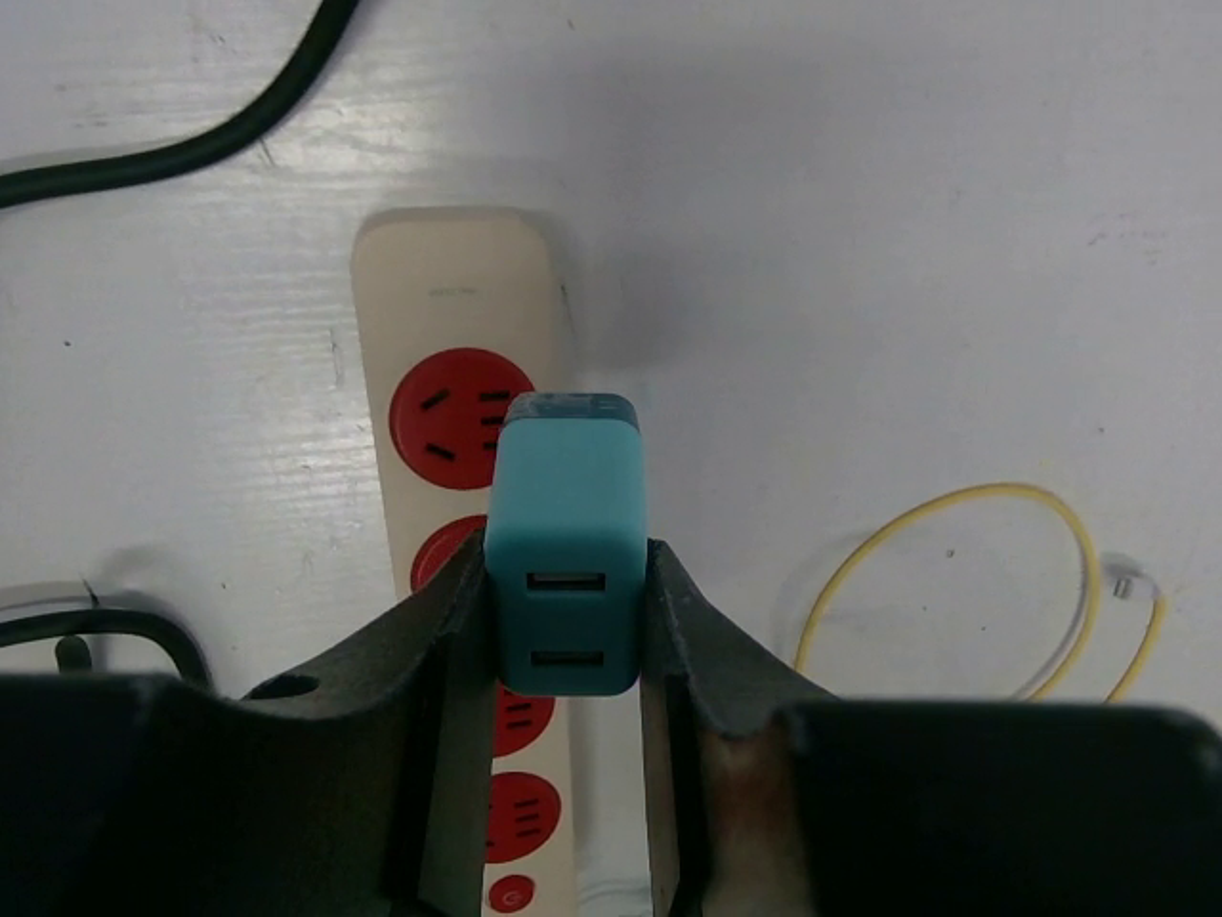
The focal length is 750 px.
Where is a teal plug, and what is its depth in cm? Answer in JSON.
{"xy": [566, 539], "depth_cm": 11.7}
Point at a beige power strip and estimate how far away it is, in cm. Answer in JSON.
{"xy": [461, 310], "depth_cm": 17.7}
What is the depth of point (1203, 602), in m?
0.29
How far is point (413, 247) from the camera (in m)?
0.17
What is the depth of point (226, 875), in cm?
4.2
